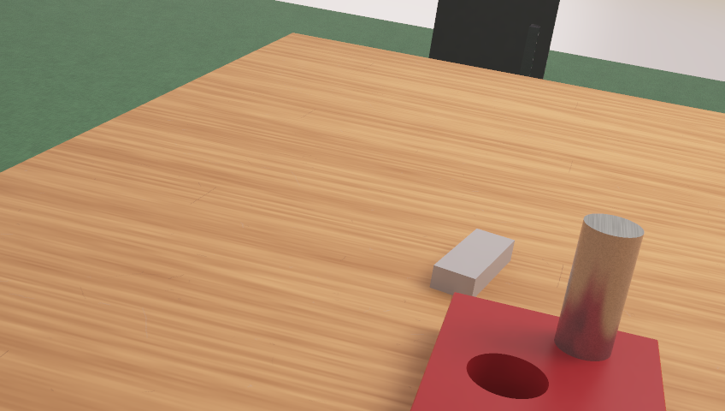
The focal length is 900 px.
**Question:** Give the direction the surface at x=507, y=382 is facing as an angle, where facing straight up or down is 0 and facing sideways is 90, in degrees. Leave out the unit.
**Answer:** 90

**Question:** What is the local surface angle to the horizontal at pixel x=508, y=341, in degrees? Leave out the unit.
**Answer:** 0

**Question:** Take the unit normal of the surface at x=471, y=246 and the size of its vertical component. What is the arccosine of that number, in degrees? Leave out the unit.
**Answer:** 0

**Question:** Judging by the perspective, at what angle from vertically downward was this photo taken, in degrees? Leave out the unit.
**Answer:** 69

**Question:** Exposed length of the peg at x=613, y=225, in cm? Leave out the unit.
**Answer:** 6

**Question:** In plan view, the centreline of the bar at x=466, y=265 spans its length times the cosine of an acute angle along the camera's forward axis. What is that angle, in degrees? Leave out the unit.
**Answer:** 24

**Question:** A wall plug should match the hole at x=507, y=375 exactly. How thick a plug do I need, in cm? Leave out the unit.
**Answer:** 3

